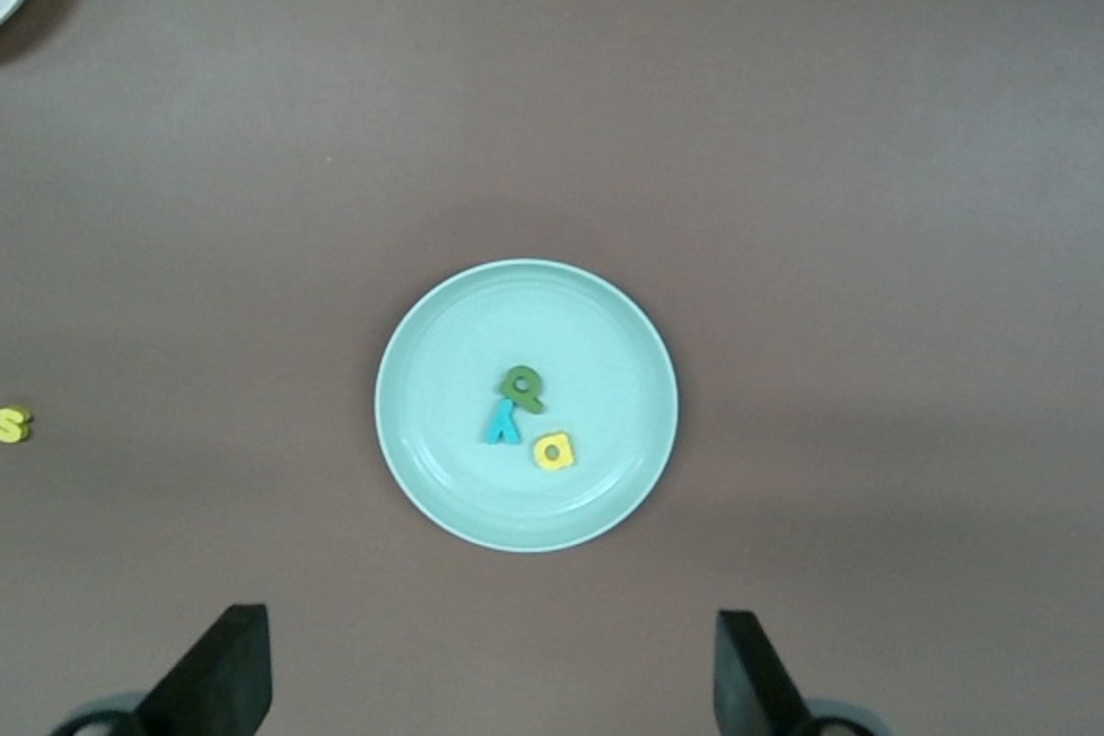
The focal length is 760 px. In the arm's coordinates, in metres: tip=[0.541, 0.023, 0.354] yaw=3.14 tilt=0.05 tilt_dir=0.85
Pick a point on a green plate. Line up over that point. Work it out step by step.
Green plate: pixel (551, 318)
Spot straight below the gripper: (544, 360)
Gap right in the image ≈ 0.005 m
Gap up in the image ≈ 0.029 m
Image right, in the arm's axes = (cos(yaw), sin(yaw)) = (cos(3.14), sin(3.14)) = (-1.000, 0.002)
Image up, in the arm's axes = (-sin(yaw), cos(yaw)) = (-0.002, -1.000)
Move = gap right × image right + gap up × image up = 0.005 × (-1.000, 0.002) + 0.029 × (-0.002, -1.000) = (-0.005, -0.029) m
New position = tip + move = (0.541, 0.023) + (-0.005, -0.029) = (0.536, -0.006) m
Length of the move = √((-0.005)² + (-0.029)²) = 0.029 m
Lined up before moving (within 0.02 m)? 0.029 ≥ 0.02, so no
